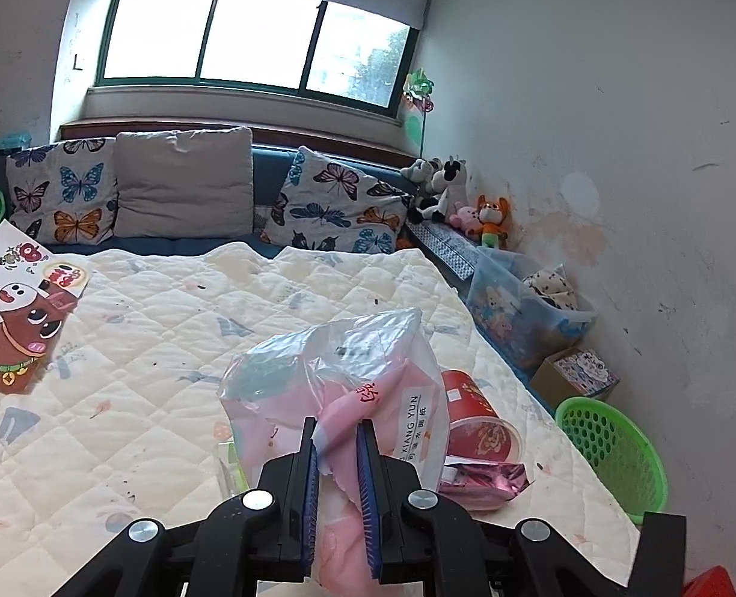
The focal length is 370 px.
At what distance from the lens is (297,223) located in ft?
5.040

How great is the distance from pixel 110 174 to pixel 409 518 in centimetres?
164.3

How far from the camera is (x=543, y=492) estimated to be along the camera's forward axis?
321mm

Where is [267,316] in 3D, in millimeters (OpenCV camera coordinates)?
(-128, 22, 465)

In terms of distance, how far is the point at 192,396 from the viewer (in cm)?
31.6

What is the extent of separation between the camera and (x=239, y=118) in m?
1.938

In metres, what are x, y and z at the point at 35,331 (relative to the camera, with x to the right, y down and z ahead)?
(-0.381, 0.026, 0.297)

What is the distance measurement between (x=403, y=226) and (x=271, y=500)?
178.3cm

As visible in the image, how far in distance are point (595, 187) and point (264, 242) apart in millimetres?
1338

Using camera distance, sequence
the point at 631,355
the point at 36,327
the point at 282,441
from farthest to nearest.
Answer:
the point at 631,355, the point at 36,327, the point at 282,441

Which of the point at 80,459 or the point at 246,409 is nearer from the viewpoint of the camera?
the point at 246,409

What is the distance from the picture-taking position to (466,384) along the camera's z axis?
342 mm

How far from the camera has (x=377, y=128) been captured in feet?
7.496

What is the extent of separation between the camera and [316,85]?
7.069ft

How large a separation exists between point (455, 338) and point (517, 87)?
148.7cm

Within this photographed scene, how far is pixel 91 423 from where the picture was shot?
0.248m

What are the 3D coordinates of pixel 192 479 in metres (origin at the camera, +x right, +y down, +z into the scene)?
(-0.136, 0.140, 0.240)

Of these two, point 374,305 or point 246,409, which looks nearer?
point 246,409

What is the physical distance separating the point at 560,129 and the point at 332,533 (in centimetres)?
159.9

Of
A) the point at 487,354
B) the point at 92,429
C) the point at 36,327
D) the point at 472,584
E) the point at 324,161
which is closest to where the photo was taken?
the point at 472,584

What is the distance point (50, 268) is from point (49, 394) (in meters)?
0.233

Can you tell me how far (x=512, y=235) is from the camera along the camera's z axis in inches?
59.84
